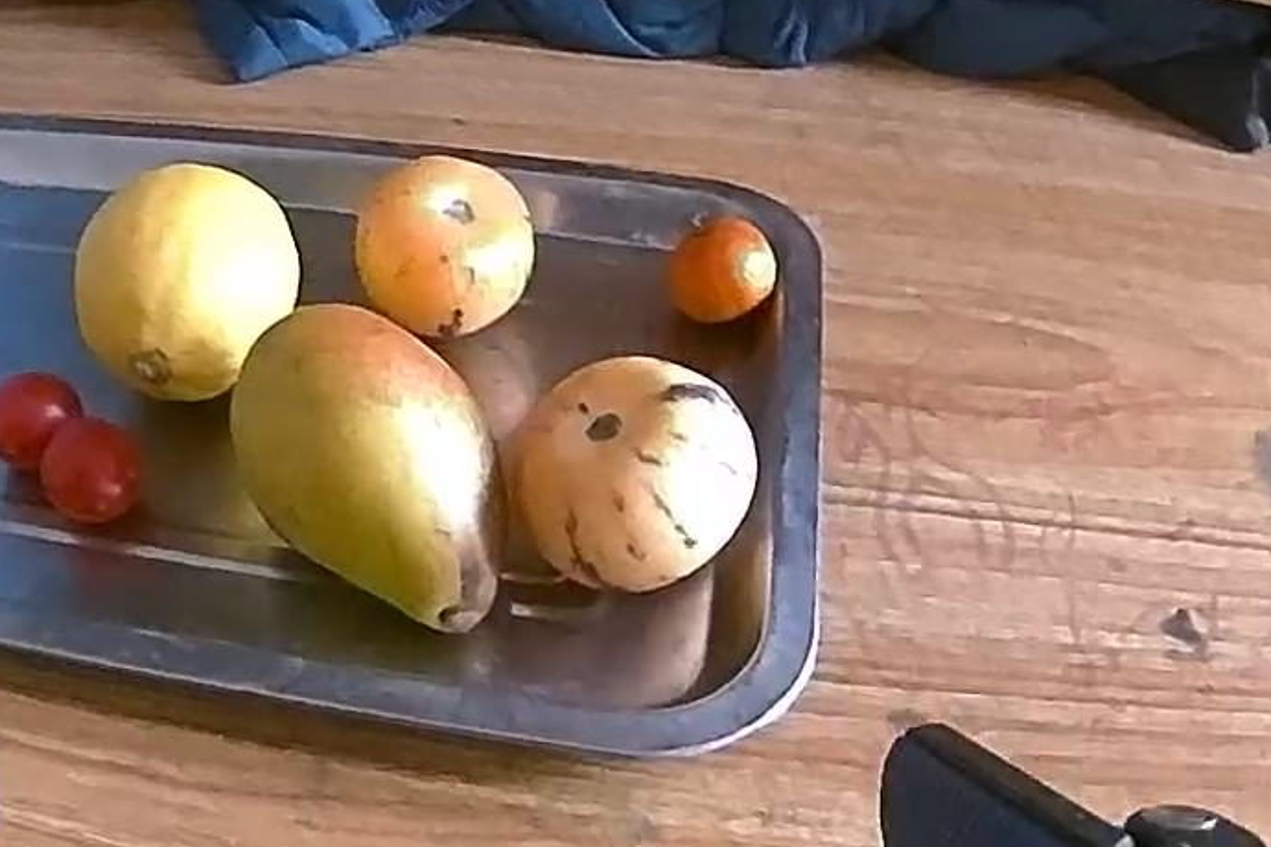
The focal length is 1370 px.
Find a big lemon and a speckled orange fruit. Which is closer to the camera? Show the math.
Big lemon: pixel (186, 280), depth ≈ 31.9 cm
Speckled orange fruit: pixel (634, 474), depth ≈ 26.8 cm
Comparison: 26.8 < 31.9
Closer to the camera: speckled orange fruit
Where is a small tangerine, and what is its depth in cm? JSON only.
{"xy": [721, 267], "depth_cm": 35.1}
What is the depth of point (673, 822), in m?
0.25
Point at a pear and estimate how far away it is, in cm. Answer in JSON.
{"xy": [367, 464], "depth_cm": 27.5}
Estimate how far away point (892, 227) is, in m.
0.40
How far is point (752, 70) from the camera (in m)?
0.47
